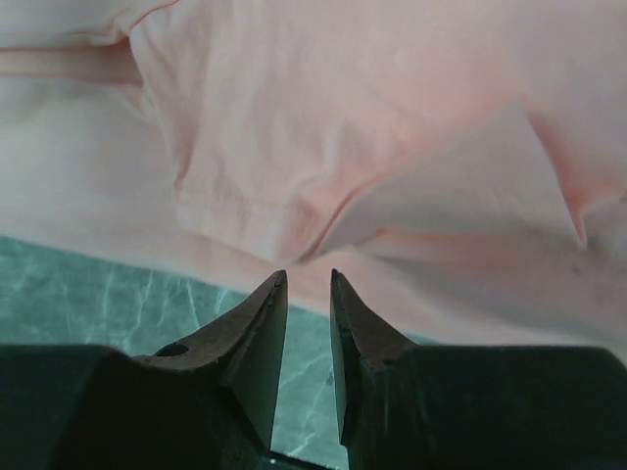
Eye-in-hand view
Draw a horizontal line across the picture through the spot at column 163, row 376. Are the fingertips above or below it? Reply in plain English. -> In the picture, the fingertips are above the spot at column 163, row 376.
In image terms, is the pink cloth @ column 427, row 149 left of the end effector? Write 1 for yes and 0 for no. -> 0
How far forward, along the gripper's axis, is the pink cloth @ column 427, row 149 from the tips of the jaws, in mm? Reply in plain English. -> Moving straight along its axis, the tool tip reaches the level of the pink cloth @ column 427, row 149 after 48 millimeters.
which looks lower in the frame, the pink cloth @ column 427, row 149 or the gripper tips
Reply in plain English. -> The gripper tips are lower in the frame.
